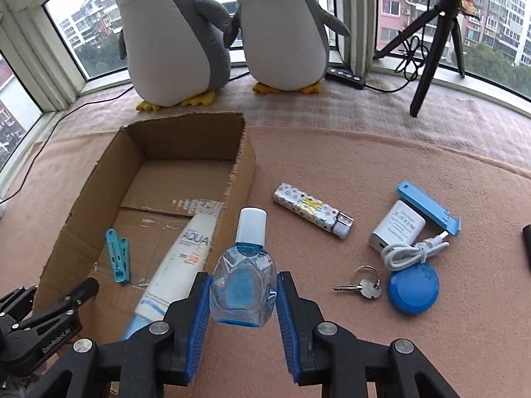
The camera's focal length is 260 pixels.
Which way must the camera pan, right or left, for the tube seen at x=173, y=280 to leave the frame without ever passing the middle?
a: right b: left

a

Suppose a person claims the tube is closer to the lens than the small blue bottle seen at x=242, y=297. Is that person wrong or right?
a: right b: wrong

b

With one ping from a sonar on the camera, would it pick up the echo off the small blue bottle seen at x=242, y=297 before the one off the tube?
a: no b: yes

b

Tapping the tube on its right edge sends it which way, away from the centre or toward the centre of the image?
a: toward the centre b: away from the centre

b

